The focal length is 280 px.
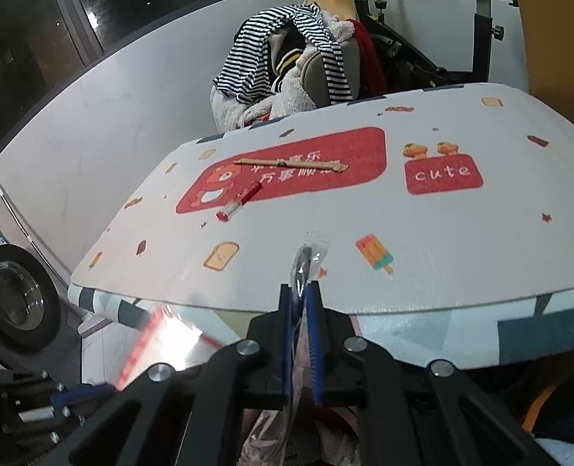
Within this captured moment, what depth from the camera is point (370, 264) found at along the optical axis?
246mm

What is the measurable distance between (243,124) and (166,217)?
0.62 meters

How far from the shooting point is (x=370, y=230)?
276mm

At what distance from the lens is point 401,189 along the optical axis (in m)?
0.30

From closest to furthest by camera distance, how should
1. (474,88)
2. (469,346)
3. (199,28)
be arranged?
(469,346)
(474,88)
(199,28)

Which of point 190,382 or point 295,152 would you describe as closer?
point 190,382

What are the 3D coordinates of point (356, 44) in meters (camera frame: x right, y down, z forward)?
(0.235, -0.650, 0.786)

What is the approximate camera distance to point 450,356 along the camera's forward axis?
0.16m

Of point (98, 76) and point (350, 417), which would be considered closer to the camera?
point (350, 417)

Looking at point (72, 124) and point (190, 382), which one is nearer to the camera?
point (190, 382)

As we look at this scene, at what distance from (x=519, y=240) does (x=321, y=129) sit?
418 millimetres

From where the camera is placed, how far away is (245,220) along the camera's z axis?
0.38 metres

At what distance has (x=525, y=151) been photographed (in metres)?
0.26

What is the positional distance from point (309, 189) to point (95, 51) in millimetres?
1363

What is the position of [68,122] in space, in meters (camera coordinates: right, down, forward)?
(-0.974, -0.473, 0.884)

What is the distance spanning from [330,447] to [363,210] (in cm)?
38.8

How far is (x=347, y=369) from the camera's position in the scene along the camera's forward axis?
0.07 metres

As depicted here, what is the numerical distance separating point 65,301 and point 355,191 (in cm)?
154.5

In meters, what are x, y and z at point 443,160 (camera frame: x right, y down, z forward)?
(0.199, -0.092, 0.310)

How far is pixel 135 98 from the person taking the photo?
3.288 ft

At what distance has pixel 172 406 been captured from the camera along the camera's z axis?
60mm

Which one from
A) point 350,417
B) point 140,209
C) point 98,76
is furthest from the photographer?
point 98,76

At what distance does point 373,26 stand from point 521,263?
1193 mm
